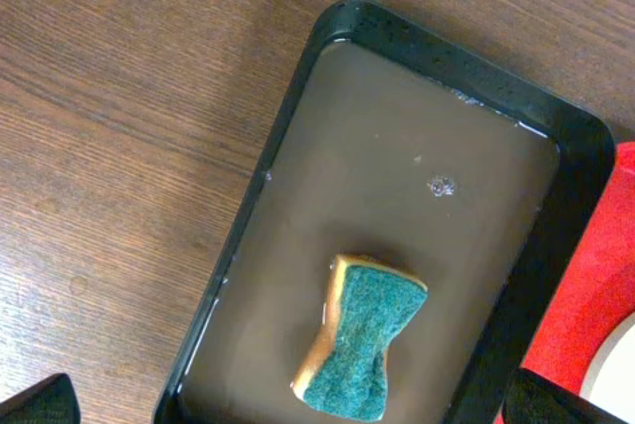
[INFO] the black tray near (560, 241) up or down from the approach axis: down
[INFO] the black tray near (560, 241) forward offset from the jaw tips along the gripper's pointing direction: 0.162m
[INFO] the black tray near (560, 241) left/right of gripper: right
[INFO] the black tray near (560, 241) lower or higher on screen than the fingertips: higher
